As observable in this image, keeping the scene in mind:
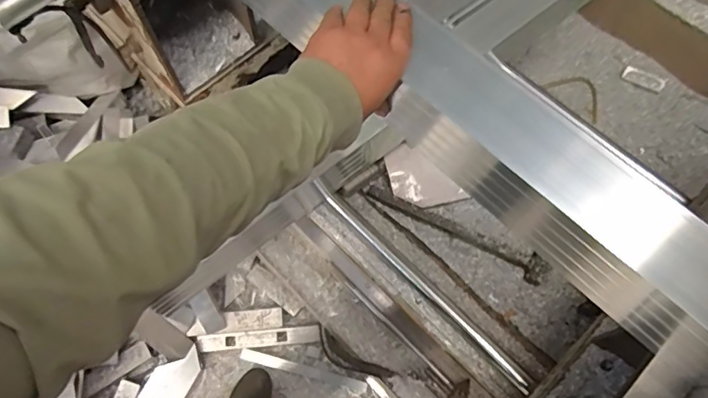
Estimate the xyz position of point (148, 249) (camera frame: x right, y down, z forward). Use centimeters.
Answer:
(-10.9, 2.7, 27.7)

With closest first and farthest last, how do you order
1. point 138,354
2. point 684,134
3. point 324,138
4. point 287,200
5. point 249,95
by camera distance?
1. point 249,95
2. point 324,138
3. point 287,200
4. point 138,354
5. point 684,134

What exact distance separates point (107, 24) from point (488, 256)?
2.607ft

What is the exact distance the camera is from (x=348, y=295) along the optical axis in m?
1.23

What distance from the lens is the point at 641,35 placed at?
170.5 centimetres

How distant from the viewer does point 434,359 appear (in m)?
0.93

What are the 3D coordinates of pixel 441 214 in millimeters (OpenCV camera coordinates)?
(175, 31, 1048)

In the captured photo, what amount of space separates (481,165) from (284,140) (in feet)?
4.01

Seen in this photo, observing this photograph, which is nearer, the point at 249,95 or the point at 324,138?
the point at 249,95

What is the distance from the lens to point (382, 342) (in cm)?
118.7

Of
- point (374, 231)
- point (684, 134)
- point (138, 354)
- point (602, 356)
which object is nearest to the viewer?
point (602, 356)

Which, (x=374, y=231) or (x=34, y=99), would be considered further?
(x=34, y=99)

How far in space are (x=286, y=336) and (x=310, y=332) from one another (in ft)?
0.22

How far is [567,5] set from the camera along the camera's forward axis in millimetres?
1052

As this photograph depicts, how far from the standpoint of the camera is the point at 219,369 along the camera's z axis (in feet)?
4.46

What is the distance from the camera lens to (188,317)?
4.440 ft

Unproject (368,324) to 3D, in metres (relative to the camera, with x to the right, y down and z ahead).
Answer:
(0.034, 0.290, 1.204)

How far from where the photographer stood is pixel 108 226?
267 mm

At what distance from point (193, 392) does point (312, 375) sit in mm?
306

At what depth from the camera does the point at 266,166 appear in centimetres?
37.0

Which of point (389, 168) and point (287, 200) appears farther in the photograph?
point (389, 168)

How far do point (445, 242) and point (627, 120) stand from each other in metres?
0.91

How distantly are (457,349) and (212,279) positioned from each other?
43.2 centimetres
